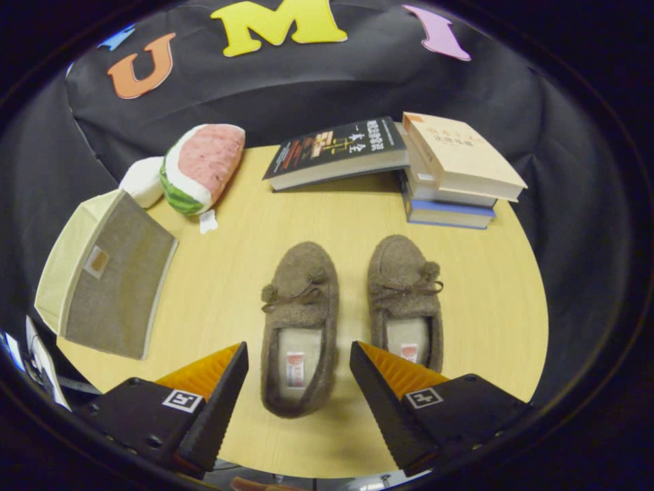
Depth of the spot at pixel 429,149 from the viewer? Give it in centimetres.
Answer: ~29.0 centimeters.
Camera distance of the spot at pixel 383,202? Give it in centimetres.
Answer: ~38.5 centimeters.
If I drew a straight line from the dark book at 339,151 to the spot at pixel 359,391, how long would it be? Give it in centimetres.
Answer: ~40.8 centimeters.
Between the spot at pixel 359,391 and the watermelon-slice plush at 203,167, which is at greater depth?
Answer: The watermelon-slice plush at 203,167.
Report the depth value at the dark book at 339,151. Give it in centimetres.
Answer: ~35.1 centimeters.
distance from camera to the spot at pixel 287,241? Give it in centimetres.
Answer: ~34.8 centimeters.
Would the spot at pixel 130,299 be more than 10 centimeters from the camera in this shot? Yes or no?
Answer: Yes.
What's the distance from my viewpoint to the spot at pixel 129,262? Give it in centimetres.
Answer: ~23.2 centimeters.
